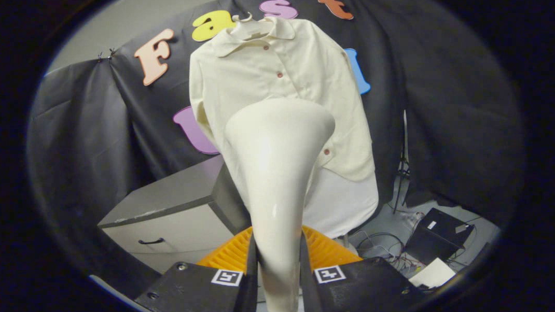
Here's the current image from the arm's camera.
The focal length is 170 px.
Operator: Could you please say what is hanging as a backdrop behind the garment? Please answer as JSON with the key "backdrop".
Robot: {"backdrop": "dark fabric"}
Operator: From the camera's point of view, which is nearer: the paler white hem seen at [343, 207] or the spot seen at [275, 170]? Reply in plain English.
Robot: The spot seen at [275, 170], by the look of it.
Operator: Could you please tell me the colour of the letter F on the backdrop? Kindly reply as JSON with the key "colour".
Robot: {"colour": "peach"}
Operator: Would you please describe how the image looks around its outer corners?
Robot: The corners fade to black around a rounded, wide-angle view.
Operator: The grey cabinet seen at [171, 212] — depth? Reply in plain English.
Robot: The depth is 27.0 cm.
